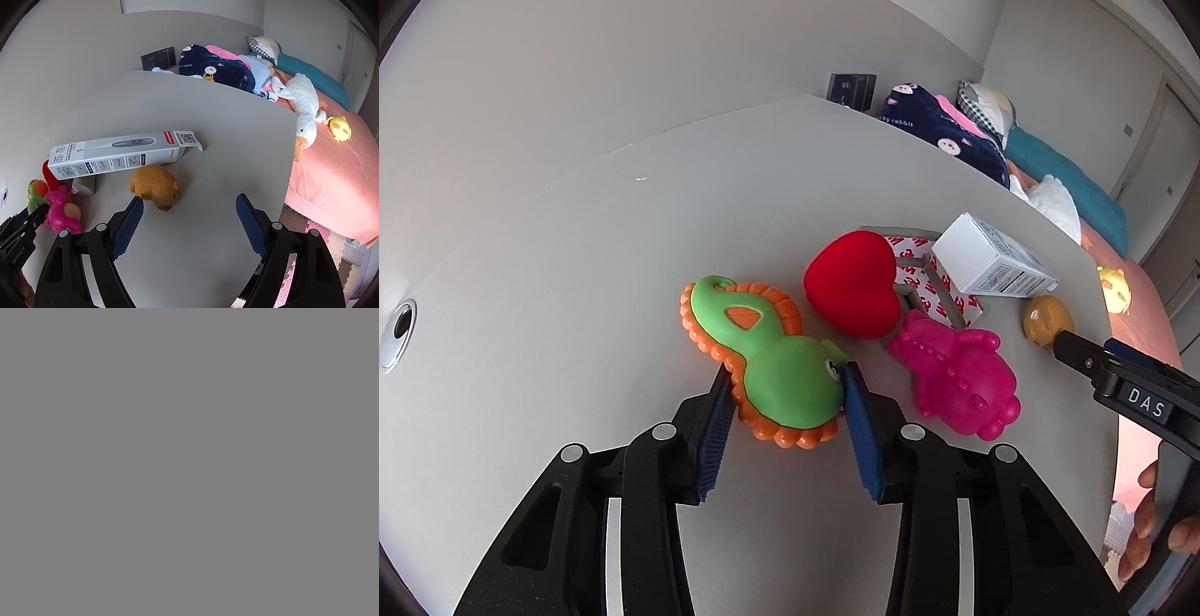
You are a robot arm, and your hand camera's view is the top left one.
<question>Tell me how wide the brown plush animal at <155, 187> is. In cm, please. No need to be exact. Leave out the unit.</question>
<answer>5</answer>
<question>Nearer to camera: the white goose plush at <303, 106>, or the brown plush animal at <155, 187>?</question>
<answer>brown plush animal</answer>
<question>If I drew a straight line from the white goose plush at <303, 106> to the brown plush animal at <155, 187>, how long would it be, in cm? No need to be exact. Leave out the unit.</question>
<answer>86</answer>
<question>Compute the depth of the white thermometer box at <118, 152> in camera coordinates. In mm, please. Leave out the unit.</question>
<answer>123</answer>
